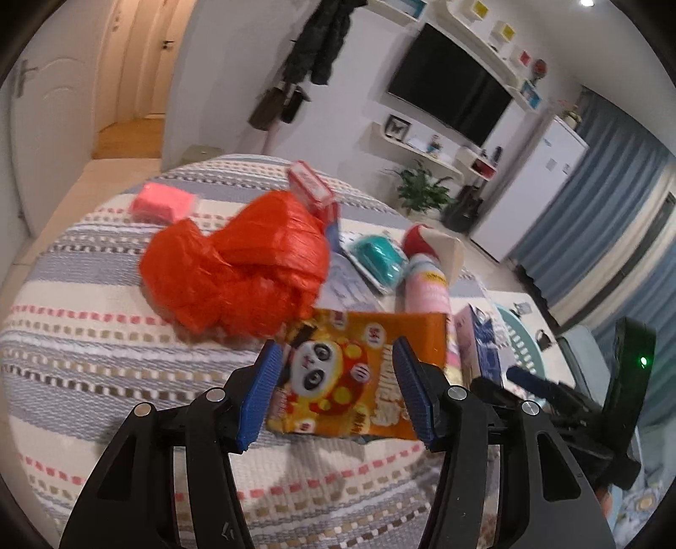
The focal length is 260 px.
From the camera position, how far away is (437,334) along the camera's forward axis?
133 millimetres

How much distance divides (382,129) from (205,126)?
1198mm

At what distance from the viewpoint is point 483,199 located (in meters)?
2.38

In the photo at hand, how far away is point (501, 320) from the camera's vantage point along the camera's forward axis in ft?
1.18

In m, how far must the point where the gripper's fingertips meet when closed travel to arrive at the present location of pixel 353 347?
0.02

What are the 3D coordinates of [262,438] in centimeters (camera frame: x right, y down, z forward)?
(-4.9, 10.4, 14.2)

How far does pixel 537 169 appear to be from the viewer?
69.61 inches

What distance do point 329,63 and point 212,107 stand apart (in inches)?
31.34

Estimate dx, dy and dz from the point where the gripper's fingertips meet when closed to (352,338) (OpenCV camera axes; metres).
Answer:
(0.009, 0.000, 0.020)

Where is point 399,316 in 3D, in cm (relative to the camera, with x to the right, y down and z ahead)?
(3.5, 2.1, 14.4)

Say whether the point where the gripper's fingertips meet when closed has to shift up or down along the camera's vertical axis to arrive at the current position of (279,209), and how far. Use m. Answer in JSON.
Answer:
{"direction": "up", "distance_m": 0.079}

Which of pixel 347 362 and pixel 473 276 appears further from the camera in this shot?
pixel 473 276

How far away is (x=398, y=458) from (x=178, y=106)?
1.86 m

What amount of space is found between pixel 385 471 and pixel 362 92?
1864 millimetres

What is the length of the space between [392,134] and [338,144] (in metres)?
0.41

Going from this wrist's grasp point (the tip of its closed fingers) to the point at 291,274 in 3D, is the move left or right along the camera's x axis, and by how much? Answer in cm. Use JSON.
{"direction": "left", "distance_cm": 2.7}

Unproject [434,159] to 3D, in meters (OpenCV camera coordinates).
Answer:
(0.773, -0.967, 1.830)

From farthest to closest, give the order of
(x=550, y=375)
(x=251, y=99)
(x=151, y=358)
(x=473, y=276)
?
(x=251, y=99) > (x=550, y=375) > (x=473, y=276) > (x=151, y=358)

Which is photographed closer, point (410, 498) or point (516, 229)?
point (410, 498)

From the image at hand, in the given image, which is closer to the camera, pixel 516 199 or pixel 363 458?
pixel 363 458

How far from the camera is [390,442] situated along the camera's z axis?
0.562 ft

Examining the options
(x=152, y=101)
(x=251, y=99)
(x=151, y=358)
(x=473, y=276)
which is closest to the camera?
(x=151, y=358)

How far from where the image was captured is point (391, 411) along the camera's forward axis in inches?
4.88

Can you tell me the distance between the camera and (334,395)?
5.47 inches

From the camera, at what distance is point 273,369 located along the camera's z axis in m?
0.10

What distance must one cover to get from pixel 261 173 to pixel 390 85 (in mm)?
1575

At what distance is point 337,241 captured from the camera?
240 mm
